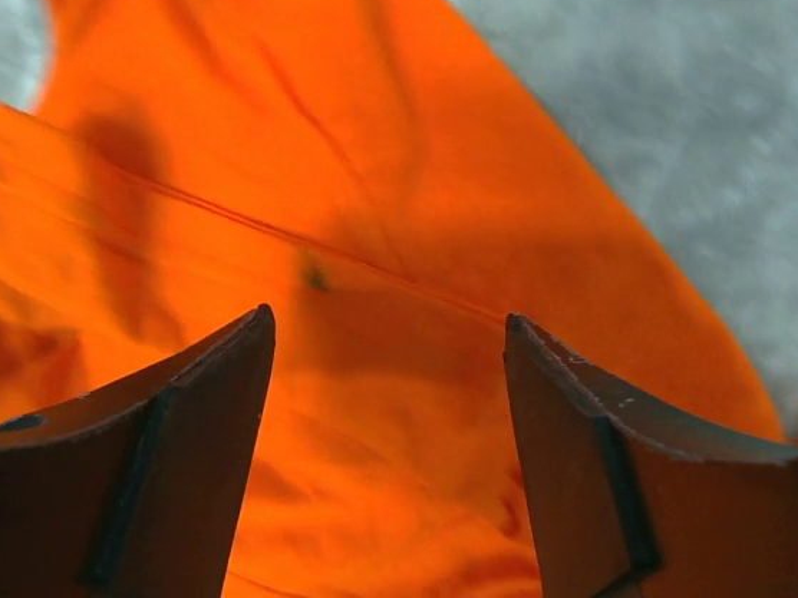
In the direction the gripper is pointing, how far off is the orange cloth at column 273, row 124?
Estimated 47 mm.

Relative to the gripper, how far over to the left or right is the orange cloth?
Roughly 33 mm to the left.

